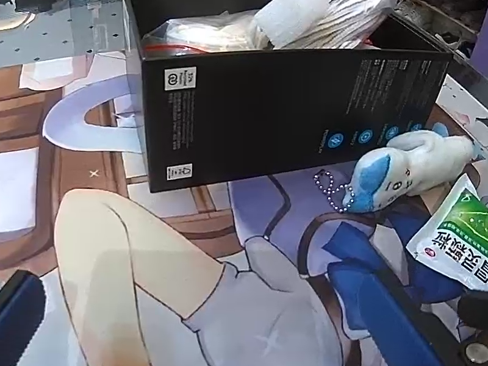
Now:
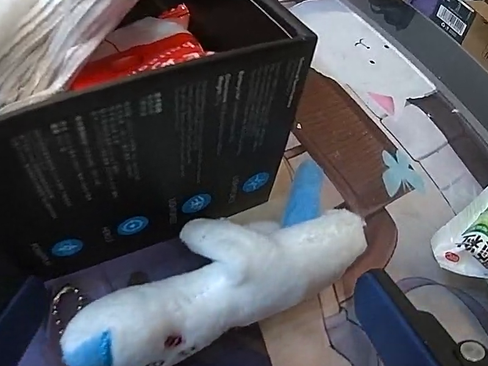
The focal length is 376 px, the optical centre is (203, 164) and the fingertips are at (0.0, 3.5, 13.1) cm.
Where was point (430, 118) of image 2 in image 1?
out of view
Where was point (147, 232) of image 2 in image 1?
[368, 144]
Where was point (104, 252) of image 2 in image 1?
[346, 152]
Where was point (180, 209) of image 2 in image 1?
[385, 133]
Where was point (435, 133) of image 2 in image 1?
out of view
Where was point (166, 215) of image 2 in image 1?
[379, 134]
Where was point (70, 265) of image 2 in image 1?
[328, 157]
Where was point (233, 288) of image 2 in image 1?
[427, 153]
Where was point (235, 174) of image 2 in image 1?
[411, 119]
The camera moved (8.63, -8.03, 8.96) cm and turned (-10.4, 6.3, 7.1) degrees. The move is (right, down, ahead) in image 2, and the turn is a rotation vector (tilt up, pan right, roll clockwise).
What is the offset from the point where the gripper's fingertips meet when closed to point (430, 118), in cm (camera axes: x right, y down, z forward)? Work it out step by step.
Same point in image 1: out of view, so can't triangulate
Depth by eye: about 17.5 cm
Right of the camera: about 12.3 cm
Down from the camera: about -2.5 cm
Offset = (right, down, depth) - fingertips = (12.3, -2.5, 17.5) - (0.0, 3.5, 13.1) = (12.3, -6.0, 4.4) cm
Would the fingertips close on that exact spot? no
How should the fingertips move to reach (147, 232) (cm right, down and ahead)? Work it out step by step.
Same point in image 1: (368, 144)
Lens distortion: large, but it mostly cancels out here
Corrected for the turn = (368, 144) rotated by (10.4, -6.3, -7.1) degrees = (317, 59)
Parallax in y = 59 - 232 = -173 px
Pixels from centre = 59 - 164 = -105 px
Depth = (focal length * move down - pixels from centre * move ahead) / parallax = (376 * (-8.03) - (-105) * 8.96) / (-173) = (-3019.28 - (-940.8)) / (-173) = -2078.48 / (-173) = 12.0 cm
Right of the camera = (x - centre x) * depth / focal length = (147 - 203) * 12.0 / 376 = -1.8 cm
Down from the camera = (y - centre y) * depth / focal length = (232 - 164) * 12.0 / 376 = 2.2 cm
Offset = (right, down, depth) - fingertips = (-1.8, 2.2, 12.0) - (0.0, 3.5, 13.1) = (-1.8, -1.3, -1.1) cm
Would the fingertips close on that exact spot? maybe
